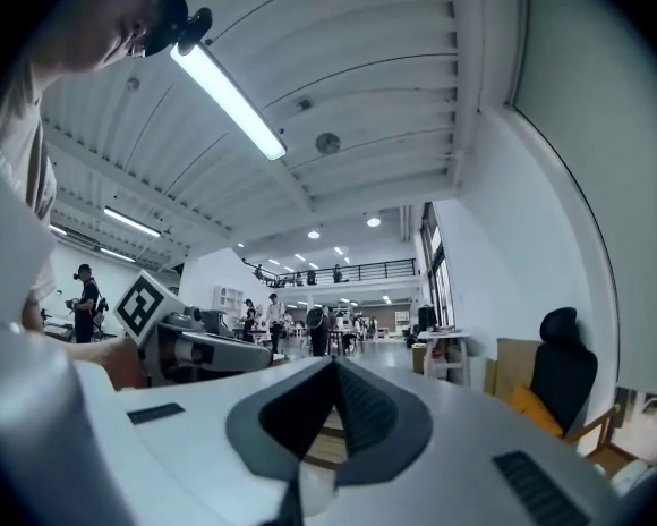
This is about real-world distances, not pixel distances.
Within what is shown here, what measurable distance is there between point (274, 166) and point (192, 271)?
4.019 meters

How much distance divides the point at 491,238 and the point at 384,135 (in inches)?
56.18

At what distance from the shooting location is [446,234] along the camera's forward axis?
2.490 meters

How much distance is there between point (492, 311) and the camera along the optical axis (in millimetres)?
1181

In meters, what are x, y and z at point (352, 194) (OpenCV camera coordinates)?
(0.321, -0.930, 2.202)

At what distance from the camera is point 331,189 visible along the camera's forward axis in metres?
2.231

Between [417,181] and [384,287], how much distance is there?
10.042 ft

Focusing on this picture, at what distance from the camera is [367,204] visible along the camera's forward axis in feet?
6.850

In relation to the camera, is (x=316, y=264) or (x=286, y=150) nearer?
(x=286, y=150)

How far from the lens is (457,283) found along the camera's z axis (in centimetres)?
221.4

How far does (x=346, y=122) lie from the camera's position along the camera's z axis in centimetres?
134.5

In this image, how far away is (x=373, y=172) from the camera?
192.3cm

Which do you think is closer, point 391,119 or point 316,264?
point 391,119

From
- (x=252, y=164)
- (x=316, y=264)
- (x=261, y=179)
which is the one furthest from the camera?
(x=316, y=264)

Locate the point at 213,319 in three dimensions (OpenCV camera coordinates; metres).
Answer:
(-2.644, 1.242, 3.378)

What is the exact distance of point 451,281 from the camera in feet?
8.135

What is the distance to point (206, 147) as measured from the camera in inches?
57.67

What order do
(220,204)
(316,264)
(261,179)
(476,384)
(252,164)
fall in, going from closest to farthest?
(476,384) < (252,164) < (261,179) < (220,204) < (316,264)

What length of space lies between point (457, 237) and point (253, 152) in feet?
8.976

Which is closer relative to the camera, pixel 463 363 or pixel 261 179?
pixel 463 363

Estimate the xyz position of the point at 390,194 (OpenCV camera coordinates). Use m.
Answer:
(0.773, -0.880, 2.004)

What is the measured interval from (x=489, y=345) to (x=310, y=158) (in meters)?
2.720

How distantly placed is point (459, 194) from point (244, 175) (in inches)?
106.71
